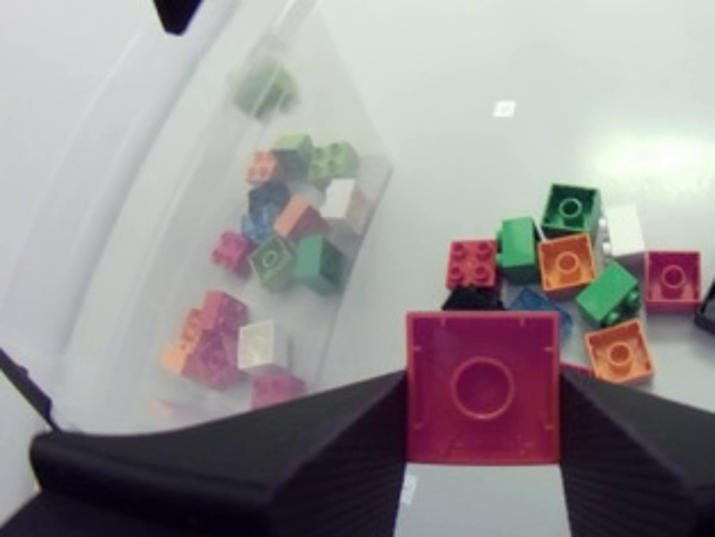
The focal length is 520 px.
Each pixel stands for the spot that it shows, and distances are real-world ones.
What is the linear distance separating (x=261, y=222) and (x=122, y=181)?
0.528ft

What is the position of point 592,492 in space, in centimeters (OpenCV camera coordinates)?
(3.6, 3.7, 7.1)

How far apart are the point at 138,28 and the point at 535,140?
0.53 metres

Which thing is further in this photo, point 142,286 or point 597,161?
point 597,161

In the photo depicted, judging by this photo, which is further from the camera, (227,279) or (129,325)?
(227,279)

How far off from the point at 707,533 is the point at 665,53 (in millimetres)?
401

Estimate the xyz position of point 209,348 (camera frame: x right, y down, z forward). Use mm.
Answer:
(-79, 41, 261)

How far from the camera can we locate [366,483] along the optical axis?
0.08 metres

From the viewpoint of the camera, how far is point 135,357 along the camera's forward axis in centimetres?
20.7

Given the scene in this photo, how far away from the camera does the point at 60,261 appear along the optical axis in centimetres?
35.2

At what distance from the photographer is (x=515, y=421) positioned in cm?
10.0

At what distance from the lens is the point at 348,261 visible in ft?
1.22

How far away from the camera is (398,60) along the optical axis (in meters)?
0.46

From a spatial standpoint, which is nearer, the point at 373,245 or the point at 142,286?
the point at 142,286

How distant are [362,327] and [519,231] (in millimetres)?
129

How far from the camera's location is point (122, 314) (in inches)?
8.16

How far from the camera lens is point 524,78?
0.38 metres

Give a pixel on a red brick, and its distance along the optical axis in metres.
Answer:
[483, 357], 0.103 metres
